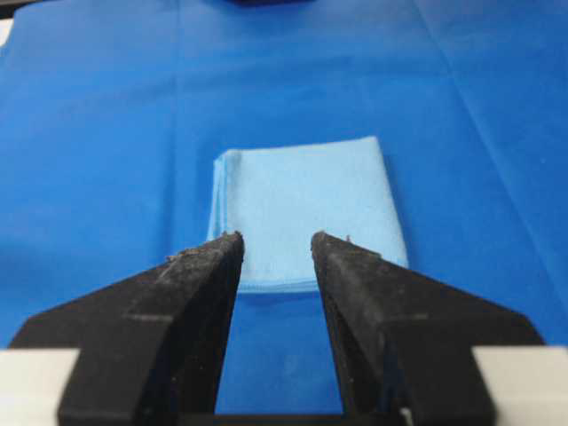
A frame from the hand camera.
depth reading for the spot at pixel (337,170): 48.1cm
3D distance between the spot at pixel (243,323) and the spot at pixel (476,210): 20.3cm
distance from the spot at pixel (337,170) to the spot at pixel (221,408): 21.7cm
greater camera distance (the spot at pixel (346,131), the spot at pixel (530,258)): the spot at pixel (346,131)
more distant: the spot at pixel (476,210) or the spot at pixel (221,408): the spot at pixel (476,210)
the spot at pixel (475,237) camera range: 43.4cm
